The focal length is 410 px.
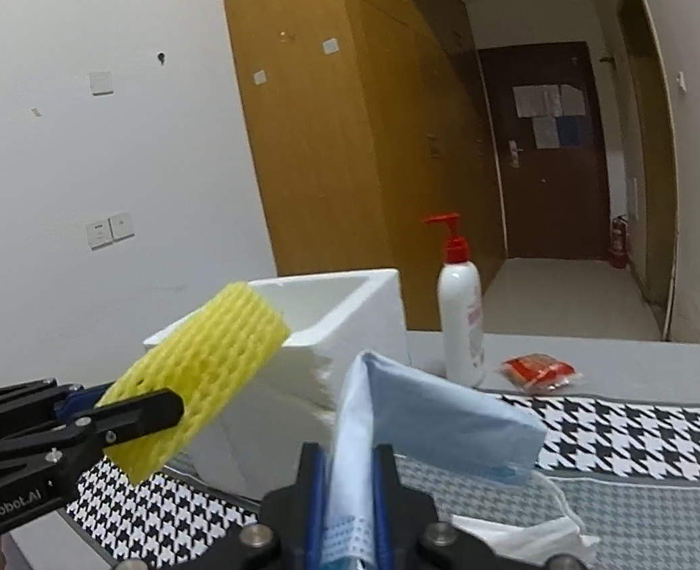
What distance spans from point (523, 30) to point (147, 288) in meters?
3.721

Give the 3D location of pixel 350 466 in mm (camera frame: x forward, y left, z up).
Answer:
(107, 0, -50)

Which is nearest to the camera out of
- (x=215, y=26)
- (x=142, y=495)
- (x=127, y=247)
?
(x=142, y=495)

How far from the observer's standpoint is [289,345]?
25.4 centimetres

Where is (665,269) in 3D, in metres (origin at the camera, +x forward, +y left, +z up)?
(2.138, -2.075, 0.198)

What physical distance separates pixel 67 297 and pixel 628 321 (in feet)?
9.253

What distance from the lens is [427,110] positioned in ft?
6.662

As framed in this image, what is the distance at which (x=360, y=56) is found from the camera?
4.603 ft

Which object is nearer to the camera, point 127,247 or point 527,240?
point 127,247

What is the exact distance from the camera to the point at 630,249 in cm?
290.7

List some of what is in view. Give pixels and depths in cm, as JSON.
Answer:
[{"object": "pump bottle", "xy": [461, 322], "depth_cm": 42.6}, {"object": "small red packet", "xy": [540, 373], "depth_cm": 41.5}, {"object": "blue face mask", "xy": [433, 423], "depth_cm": 14.3}]

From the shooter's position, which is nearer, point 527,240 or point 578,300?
point 578,300

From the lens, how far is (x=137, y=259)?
50.12 inches

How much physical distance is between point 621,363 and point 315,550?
501 mm

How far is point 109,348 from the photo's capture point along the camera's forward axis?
1.155m

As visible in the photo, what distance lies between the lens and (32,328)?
3.052 ft

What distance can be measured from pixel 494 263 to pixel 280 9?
103.15 inches

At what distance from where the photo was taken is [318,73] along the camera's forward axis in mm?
1479
